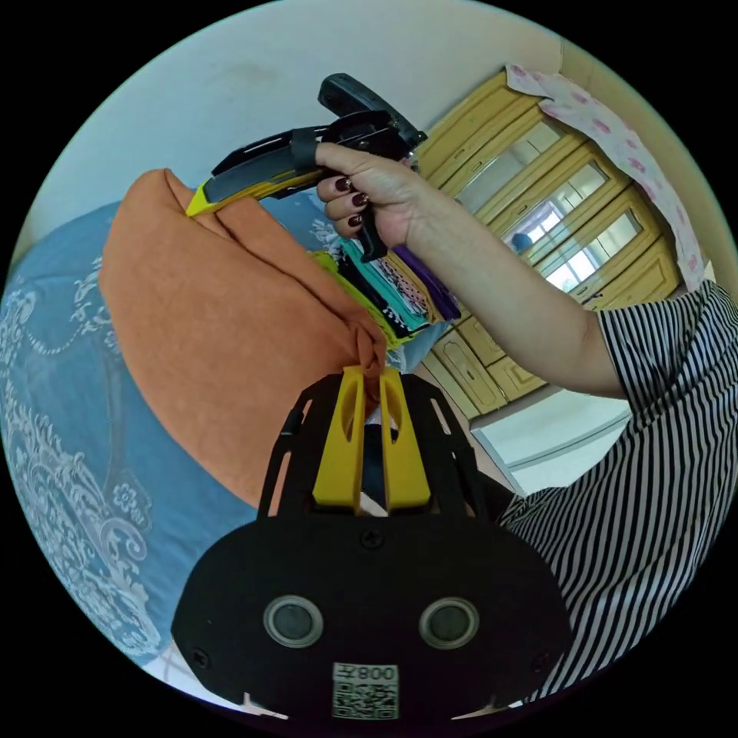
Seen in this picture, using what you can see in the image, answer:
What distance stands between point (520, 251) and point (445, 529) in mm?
1903

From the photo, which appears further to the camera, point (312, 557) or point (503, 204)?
point (503, 204)

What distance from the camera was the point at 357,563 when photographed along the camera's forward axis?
4.2 cm

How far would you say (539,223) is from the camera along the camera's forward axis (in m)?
1.053

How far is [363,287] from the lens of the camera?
72.9cm

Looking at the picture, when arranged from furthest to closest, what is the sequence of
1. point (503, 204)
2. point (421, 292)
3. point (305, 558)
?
1. point (503, 204)
2. point (421, 292)
3. point (305, 558)

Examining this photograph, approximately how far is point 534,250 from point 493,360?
101.3cm

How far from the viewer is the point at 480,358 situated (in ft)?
6.049

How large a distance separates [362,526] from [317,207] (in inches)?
58.93

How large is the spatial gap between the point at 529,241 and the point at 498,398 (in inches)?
57.25

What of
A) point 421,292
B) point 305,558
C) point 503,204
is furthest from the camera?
point 503,204

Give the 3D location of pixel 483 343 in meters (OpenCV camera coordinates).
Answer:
(0.999, -0.278, 1.764)

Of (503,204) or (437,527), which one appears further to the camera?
(503,204)

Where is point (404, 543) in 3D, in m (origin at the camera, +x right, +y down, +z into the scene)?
(0.009, 0.044, 0.046)

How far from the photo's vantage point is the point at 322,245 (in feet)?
2.912

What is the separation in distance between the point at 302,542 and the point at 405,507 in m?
0.034

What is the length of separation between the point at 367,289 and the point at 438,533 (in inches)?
29.84

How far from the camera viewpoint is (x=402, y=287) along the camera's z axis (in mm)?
671

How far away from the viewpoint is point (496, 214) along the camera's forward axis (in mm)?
1188

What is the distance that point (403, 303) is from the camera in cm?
68.4

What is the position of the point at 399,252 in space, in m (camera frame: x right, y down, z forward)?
(0.097, -0.418, 0.669)

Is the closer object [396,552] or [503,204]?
[396,552]

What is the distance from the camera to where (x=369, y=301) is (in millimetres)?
741
